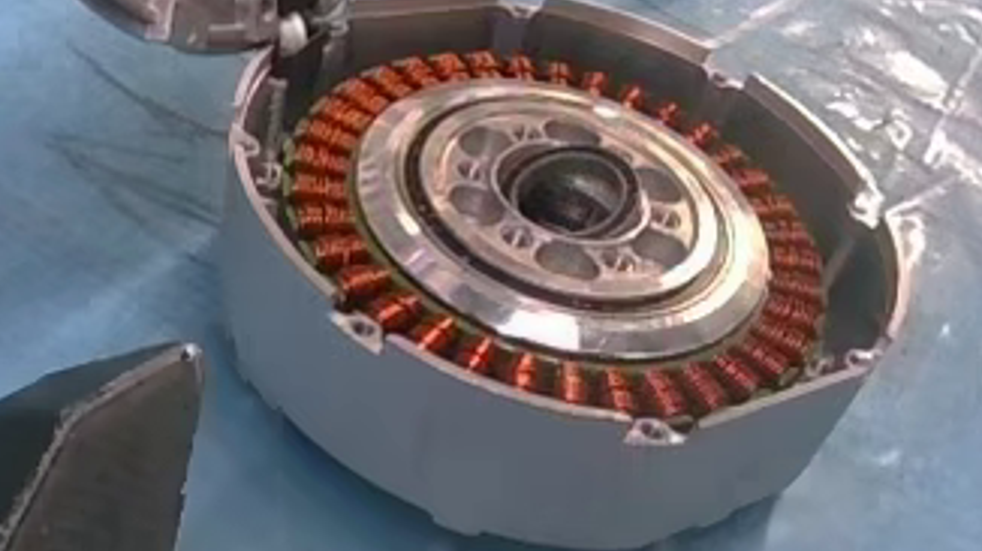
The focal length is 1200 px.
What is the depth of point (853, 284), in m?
0.162
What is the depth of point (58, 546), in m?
0.075
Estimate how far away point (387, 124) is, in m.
0.161
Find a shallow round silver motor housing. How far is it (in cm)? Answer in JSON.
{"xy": [534, 465], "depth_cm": 12.7}
